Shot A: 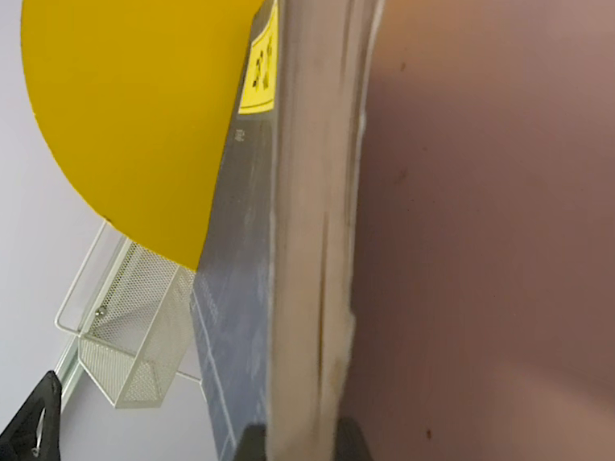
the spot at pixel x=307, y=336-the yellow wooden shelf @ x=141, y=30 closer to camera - the spot at pixel x=307, y=336
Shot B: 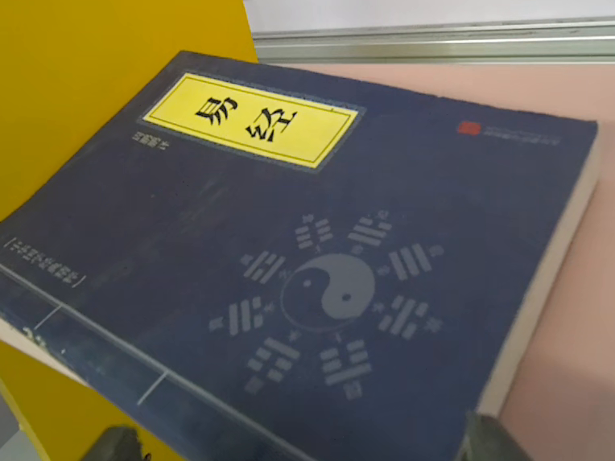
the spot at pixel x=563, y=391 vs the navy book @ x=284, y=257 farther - the navy book @ x=284, y=257
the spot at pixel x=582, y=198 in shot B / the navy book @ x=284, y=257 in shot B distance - 8.4 cm
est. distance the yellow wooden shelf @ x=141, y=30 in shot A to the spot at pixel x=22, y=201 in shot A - 50.6 cm
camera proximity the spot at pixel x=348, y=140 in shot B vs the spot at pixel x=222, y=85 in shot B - the spot at pixel x=348, y=140 in shot B
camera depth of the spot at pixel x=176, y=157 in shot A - 23.9 cm
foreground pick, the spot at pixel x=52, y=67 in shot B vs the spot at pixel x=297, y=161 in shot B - the spot at pixel x=297, y=161 in shot B
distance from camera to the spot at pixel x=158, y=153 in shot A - 23.6 cm
